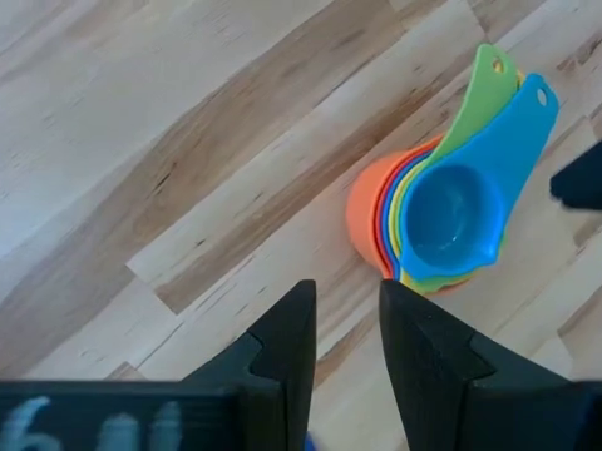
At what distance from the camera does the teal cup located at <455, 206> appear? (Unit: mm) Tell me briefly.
233 mm from the camera.
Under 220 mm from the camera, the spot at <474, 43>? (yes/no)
no
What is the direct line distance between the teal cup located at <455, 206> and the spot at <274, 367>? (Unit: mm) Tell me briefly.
Just about 199 mm.
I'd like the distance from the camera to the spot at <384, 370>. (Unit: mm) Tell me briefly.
Looks like 293 mm.
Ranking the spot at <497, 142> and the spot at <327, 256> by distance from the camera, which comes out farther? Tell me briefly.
The spot at <327, 256>.
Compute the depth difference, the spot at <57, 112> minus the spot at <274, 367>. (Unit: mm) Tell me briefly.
About 161 mm.
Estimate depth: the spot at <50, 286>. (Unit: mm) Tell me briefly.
Estimated at 232 mm.
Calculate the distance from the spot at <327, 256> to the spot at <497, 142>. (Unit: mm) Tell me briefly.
Straight line: 123 mm.
